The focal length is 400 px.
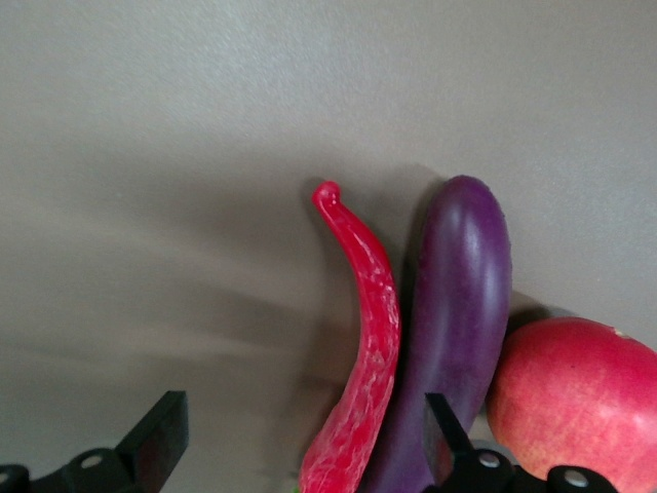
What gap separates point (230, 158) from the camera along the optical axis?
0.17 m

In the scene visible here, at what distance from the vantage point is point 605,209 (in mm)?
200

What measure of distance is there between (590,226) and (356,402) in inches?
5.79

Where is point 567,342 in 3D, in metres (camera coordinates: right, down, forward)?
(0.101, 0.039, 0.170)

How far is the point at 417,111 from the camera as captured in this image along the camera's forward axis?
0.566ft

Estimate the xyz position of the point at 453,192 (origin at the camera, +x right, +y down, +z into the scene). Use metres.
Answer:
(0.049, -0.024, 0.161)

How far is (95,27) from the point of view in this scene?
147mm

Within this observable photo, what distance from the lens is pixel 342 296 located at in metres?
0.19

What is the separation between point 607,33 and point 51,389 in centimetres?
30.1

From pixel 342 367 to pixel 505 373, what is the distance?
0.257 ft

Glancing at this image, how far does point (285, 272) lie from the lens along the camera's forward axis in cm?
18.6

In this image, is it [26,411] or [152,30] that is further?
[26,411]

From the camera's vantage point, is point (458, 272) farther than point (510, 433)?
No

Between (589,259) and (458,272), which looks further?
(589,259)

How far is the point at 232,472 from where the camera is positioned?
216mm

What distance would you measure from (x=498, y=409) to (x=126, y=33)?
0.733 feet

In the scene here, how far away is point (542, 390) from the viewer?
0.549 ft
